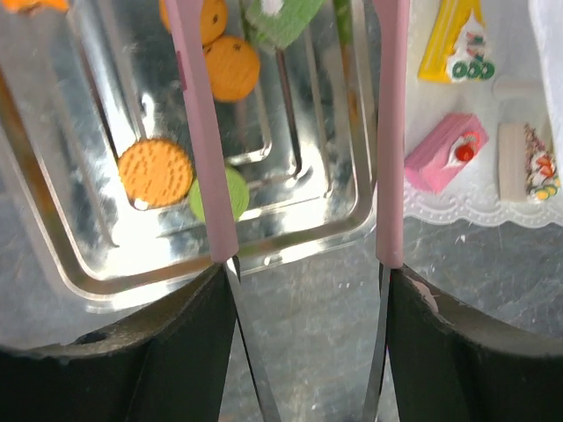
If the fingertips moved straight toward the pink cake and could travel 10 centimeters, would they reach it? no
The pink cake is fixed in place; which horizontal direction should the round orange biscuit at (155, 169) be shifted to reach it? right
